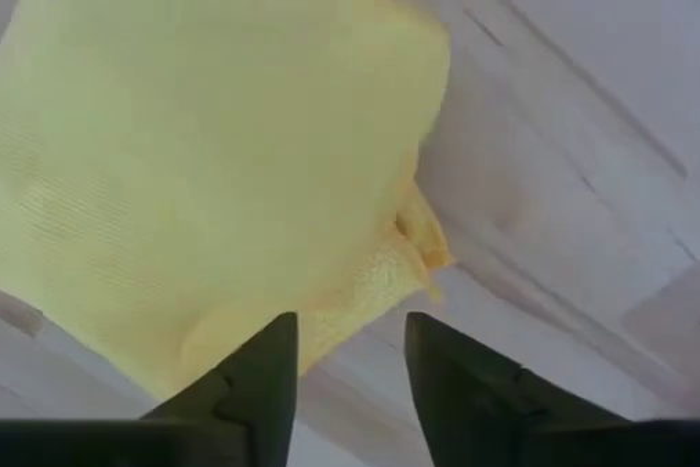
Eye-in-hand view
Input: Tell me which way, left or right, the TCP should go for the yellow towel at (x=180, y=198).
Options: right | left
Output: left
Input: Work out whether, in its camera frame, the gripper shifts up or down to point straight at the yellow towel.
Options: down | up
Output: up
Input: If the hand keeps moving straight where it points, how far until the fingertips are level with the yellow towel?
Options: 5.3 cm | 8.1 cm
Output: 5.3 cm
